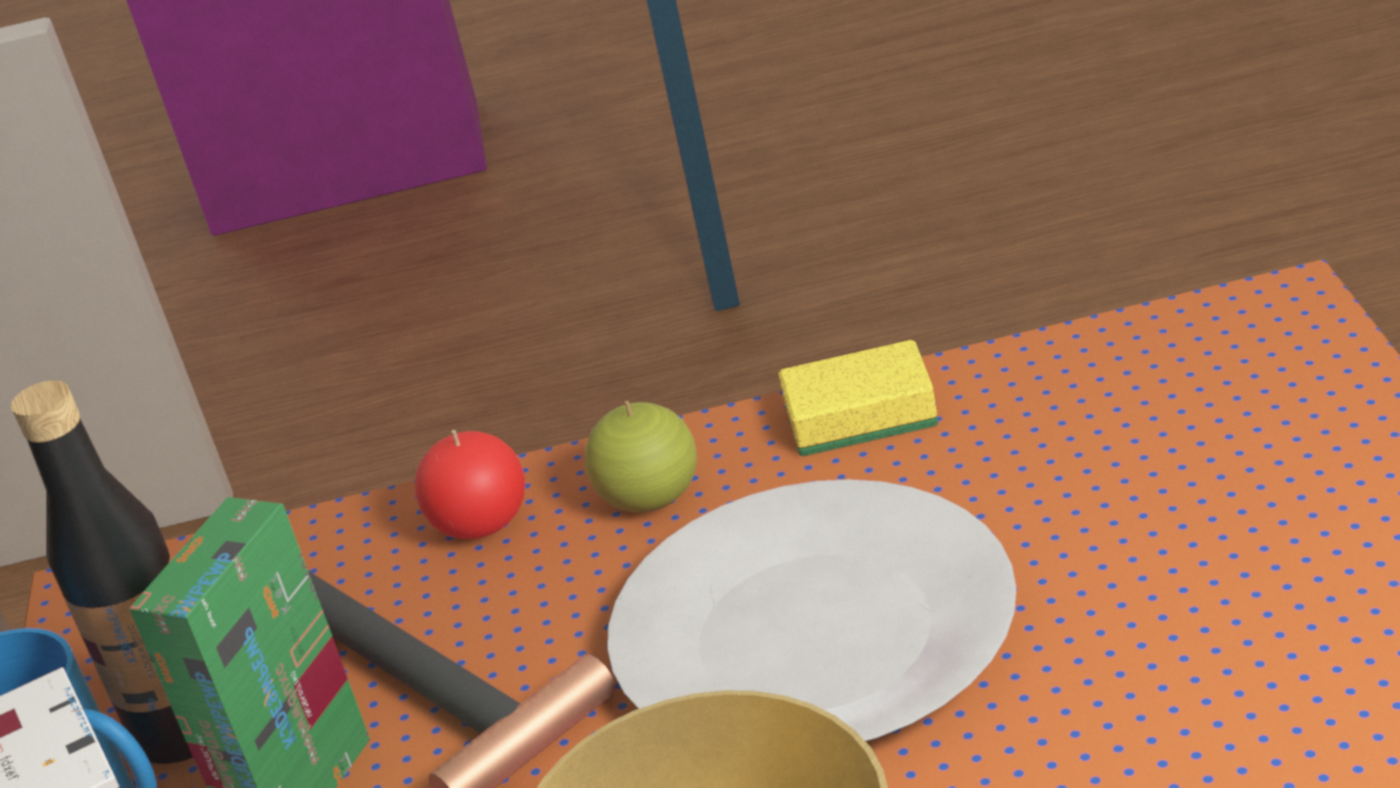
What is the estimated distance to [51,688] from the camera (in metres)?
1.037

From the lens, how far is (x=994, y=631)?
1163 mm

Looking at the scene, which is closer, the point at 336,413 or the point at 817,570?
the point at 817,570

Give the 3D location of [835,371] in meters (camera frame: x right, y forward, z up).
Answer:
(0.084, 1.369, 0.014)

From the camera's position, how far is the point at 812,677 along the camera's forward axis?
3.881 ft

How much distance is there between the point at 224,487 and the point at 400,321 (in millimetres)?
456

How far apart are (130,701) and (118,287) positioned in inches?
64.08

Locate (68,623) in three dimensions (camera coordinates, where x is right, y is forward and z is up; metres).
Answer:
(-0.388, 1.355, -0.141)

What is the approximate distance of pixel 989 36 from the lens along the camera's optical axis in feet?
12.092

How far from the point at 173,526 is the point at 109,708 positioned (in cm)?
171.4

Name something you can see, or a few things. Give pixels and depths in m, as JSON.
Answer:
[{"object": "hammer", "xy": [469, 694], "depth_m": 1.192}, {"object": "box", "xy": [251, 656], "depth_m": 1.108}]

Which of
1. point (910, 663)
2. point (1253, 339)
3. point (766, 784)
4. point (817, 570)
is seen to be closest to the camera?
point (766, 784)

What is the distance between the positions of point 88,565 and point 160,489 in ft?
5.945

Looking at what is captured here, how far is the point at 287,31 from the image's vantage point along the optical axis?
344.4cm

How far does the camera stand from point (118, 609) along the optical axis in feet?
3.829

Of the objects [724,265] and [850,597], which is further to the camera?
[724,265]

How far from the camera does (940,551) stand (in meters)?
1.237

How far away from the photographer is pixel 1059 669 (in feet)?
3.800
